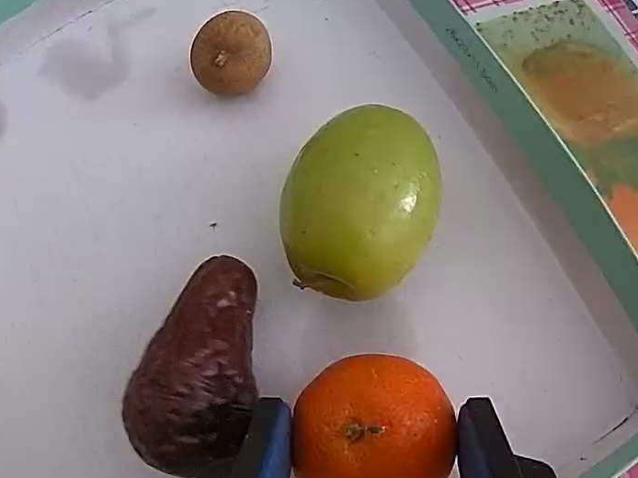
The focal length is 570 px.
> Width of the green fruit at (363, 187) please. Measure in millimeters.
About 36 mm
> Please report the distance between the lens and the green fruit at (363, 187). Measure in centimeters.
About 12.4 cm
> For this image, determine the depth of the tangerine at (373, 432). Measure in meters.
About 0.111 m
